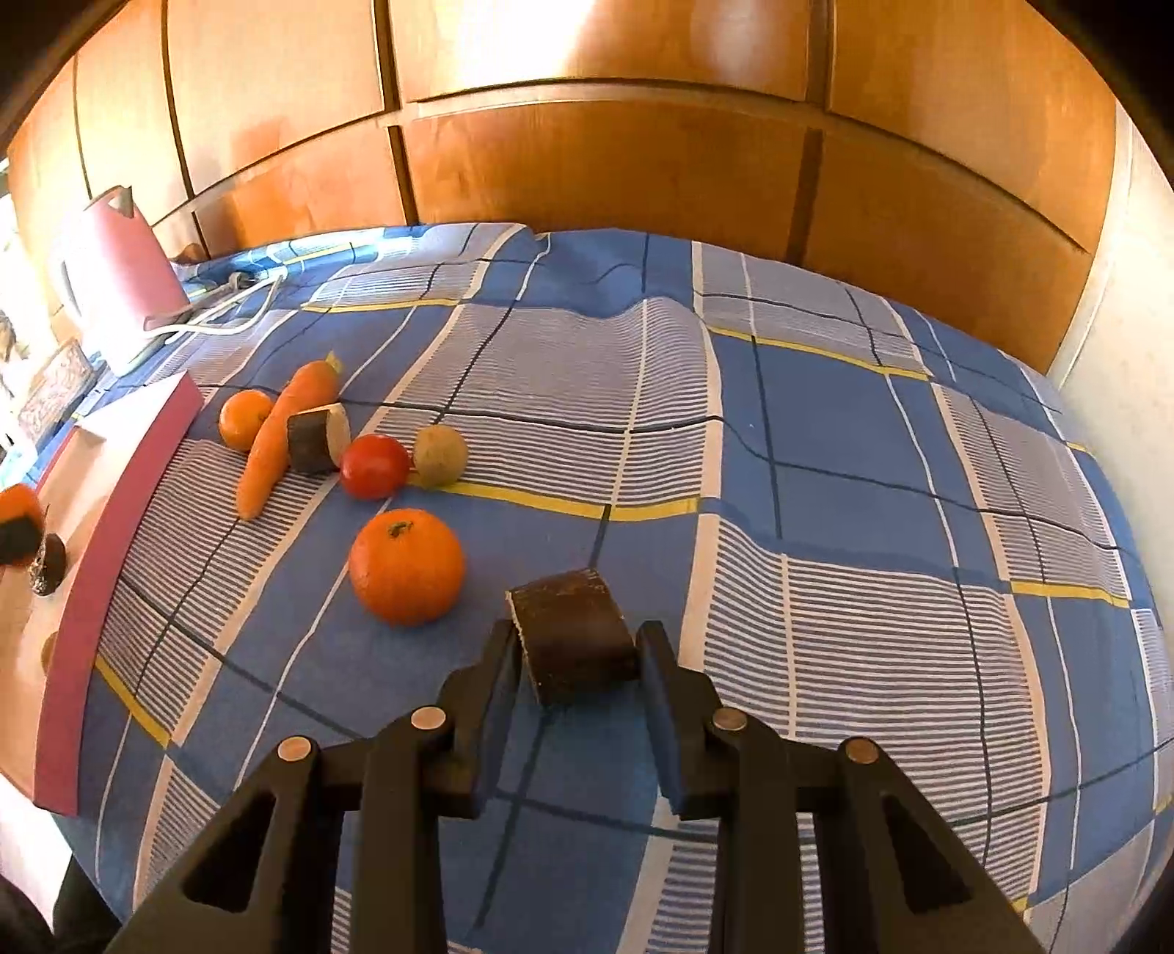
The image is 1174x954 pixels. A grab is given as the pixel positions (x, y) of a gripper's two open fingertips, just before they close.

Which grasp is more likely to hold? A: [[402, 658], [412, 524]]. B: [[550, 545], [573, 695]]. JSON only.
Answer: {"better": "A", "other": "misses"}

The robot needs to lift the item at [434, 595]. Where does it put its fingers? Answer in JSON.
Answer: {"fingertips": [[341, 629], [489, 540]]}

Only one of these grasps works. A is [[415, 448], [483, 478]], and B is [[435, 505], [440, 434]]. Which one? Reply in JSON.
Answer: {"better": "B", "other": "blocked"}

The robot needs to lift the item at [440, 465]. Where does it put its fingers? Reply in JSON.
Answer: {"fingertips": [[422, 524], [464, 420]]}

